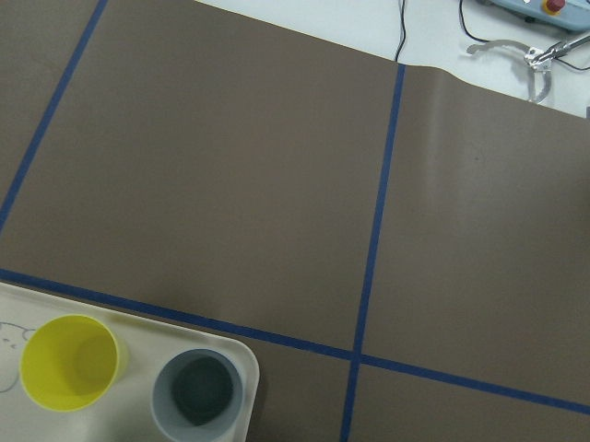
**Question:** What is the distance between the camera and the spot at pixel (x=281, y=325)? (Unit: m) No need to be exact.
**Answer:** It's about 0.46 m away.

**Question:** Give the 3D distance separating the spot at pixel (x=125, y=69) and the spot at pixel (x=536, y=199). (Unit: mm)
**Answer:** 548 mm or so.

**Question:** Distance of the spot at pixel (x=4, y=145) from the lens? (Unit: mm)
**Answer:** It's roughly 476 mm from the lens.

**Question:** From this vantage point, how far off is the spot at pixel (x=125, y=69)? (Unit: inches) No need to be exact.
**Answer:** Close to 21 in.

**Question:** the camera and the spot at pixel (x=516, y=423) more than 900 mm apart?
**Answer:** No

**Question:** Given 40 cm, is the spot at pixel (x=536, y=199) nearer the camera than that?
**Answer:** No

